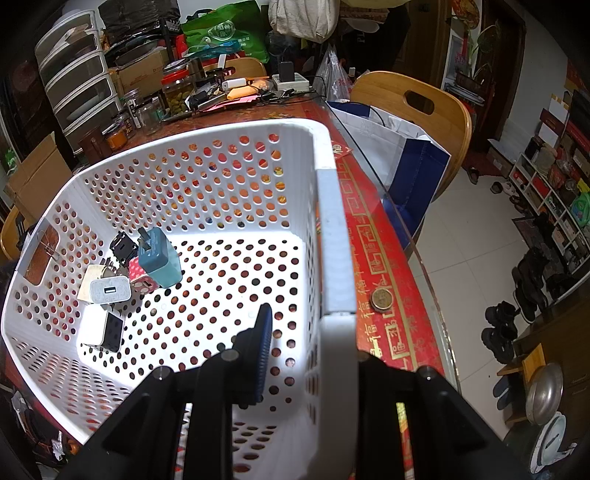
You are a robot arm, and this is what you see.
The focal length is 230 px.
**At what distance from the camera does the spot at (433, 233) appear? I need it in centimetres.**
124

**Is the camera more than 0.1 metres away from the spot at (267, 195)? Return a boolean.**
true

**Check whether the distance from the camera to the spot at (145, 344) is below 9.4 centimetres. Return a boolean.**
false

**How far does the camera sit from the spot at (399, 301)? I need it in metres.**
0.20

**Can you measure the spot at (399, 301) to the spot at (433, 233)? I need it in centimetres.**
130

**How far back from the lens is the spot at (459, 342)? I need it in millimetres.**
871

